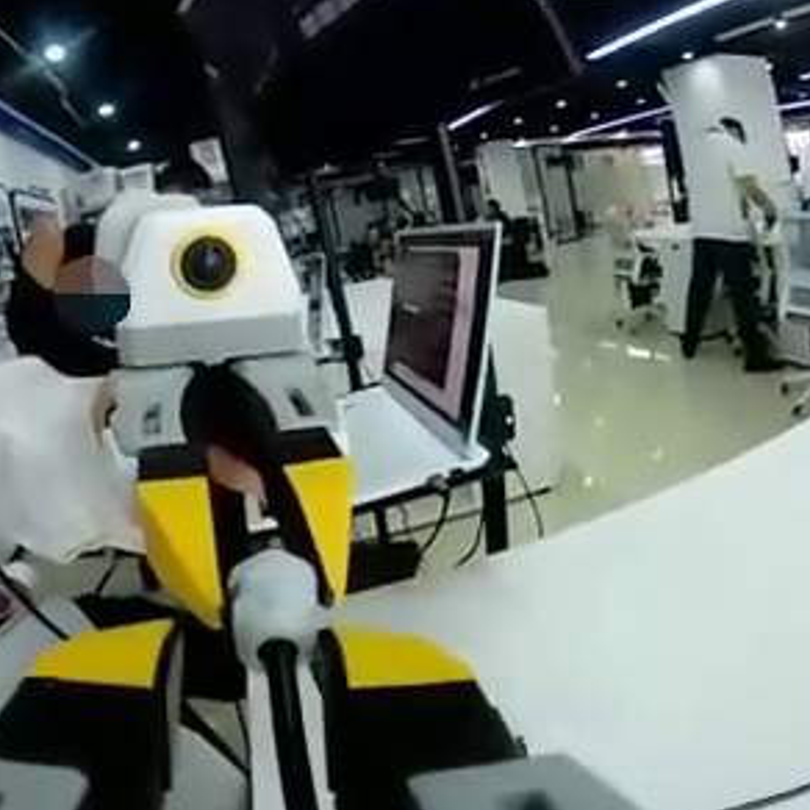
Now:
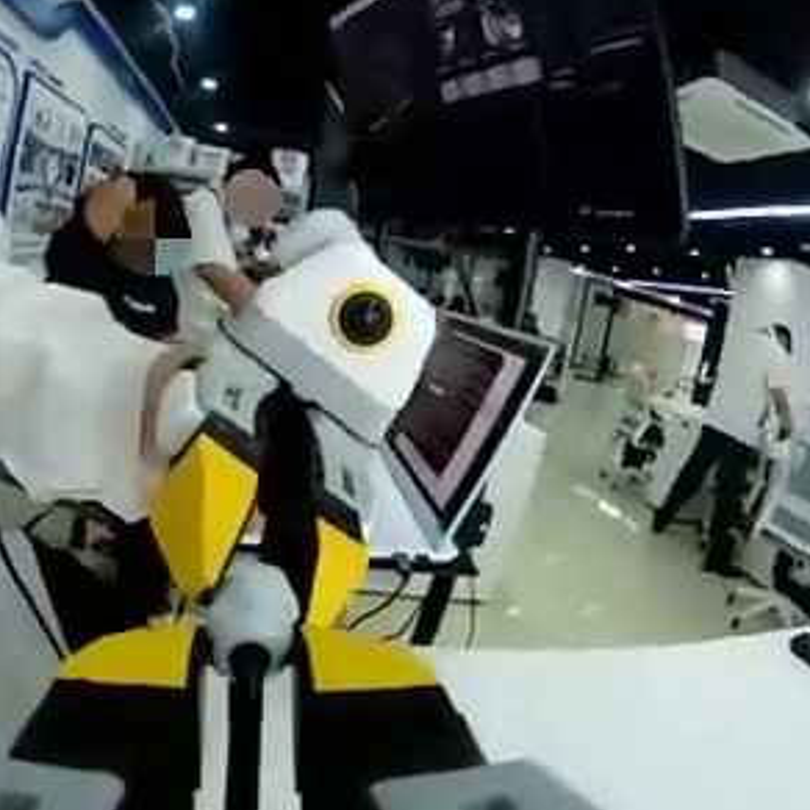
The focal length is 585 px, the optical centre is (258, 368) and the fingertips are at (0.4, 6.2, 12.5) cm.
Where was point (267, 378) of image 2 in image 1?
[178, 374]
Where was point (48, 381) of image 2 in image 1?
[16, 459]
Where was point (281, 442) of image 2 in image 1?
[224, 417]
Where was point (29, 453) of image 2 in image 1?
[32, 528]
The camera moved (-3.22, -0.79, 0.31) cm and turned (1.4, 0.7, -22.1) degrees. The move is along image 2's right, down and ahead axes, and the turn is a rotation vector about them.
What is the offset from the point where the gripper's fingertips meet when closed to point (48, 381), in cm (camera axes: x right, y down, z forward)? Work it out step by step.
Same point in image 1: (16, 459)
Lens distortion: too large to triangulate
Depth ≈ 29.6 cm
Right of the camera ≈ -11.1 cm
Down from the camera ≈ 0.7 cm
From the fingertips = (right, down, depth) − fingertips = (-11.1, 0.7, 29.6) − (0.4, 6.2, 12.5) = (-11.5, -5.5, 17.1) cm
Between the fingers? no
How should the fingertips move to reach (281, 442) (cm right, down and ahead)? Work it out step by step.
Same point in image 1: (224, 417)
Lens distortion: small
Without the rotation = (224, 417) rotated by (-1.4, -0.7, 22.1) degrees = (198, 413)
Parallax in x = 198 − 281 = -83 px
Pixels from centre = 198 − 258 = -60 px
Depth = (focal length × move right − pixels from centre × move ahead) / parallax = (585 × (-3.22) − (-60) × 0.31) / (-83) = (-1883.7 − (-18.6)) / (-83) = -1865.1 / (-83) = 22.5 cm
Right of the camera = (x − centre x) × depth / focal length = (281 − 258) × 22.5 / 585 = 0.9 cm
Down from the camera = (y − centre y) × depth / focal length = (442 − 368) × 22.5 / 585 = 2.8 cm
From the fingertips = (right, down, depth) − fingertips = (0.9, 2.8, 22.5) − (0.4, 6.2, 12.5) = (0.5, -3.4, 10.0) cm
Between the fingers? no
